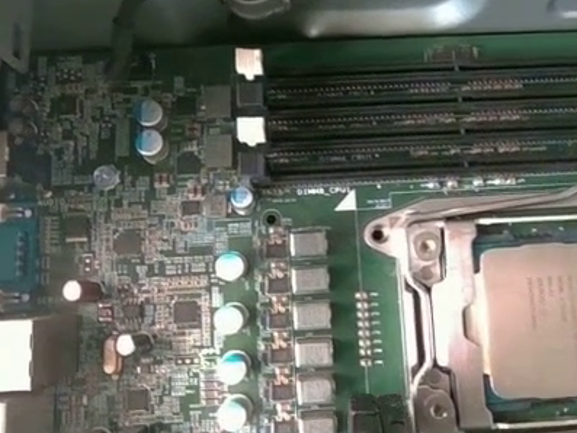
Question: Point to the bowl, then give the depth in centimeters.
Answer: Not found

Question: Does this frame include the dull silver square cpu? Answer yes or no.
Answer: Yes

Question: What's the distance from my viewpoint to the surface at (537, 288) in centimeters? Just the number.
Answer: 16.1

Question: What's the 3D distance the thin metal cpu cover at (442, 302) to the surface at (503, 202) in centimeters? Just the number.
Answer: 3.6

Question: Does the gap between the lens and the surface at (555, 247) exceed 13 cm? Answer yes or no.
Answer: Yes

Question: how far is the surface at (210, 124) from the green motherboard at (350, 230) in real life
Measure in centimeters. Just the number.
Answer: 5.5

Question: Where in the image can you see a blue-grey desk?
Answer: Not in this picture

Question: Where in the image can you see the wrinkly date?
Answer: Not in view

